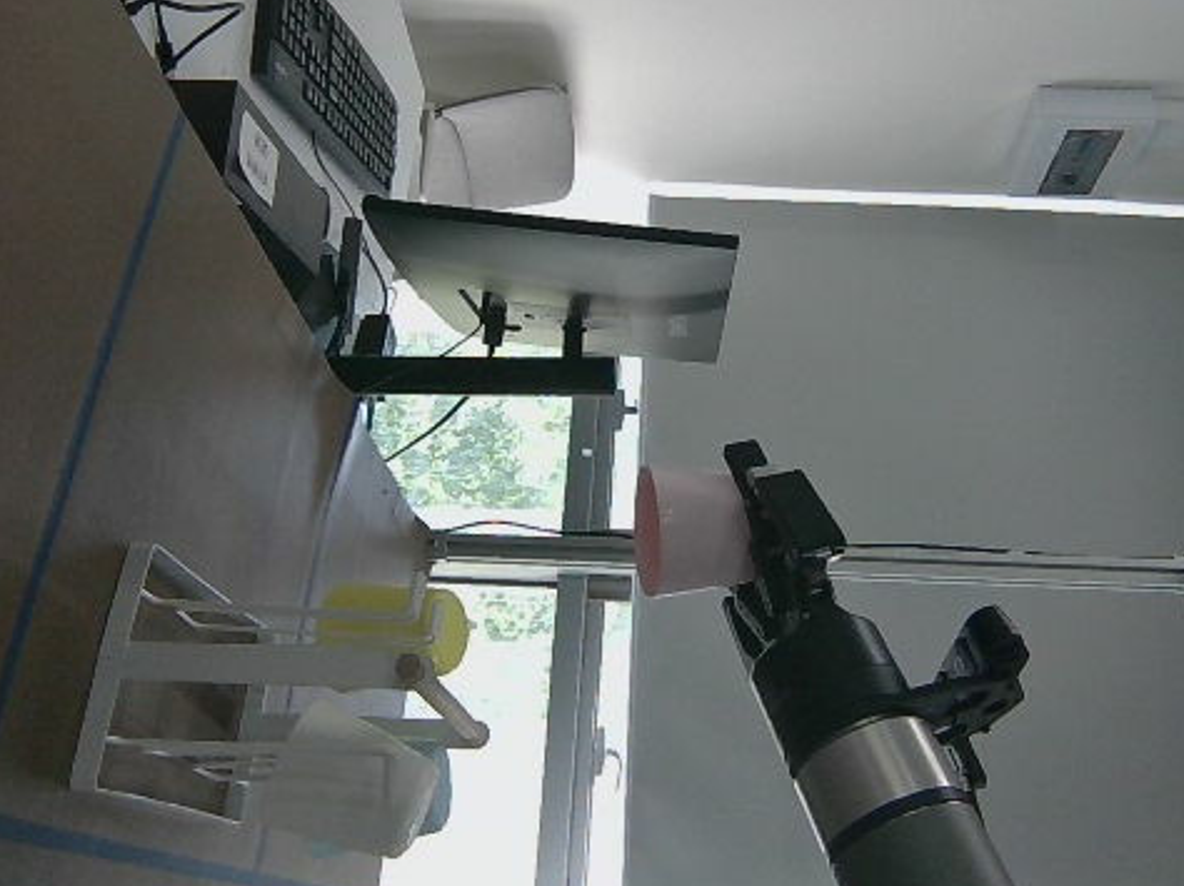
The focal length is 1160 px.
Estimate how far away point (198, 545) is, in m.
0.74
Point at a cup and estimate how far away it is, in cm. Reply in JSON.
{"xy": [690, 525], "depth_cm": 63.4}
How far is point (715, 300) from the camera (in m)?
1.11
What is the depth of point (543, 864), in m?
2.47
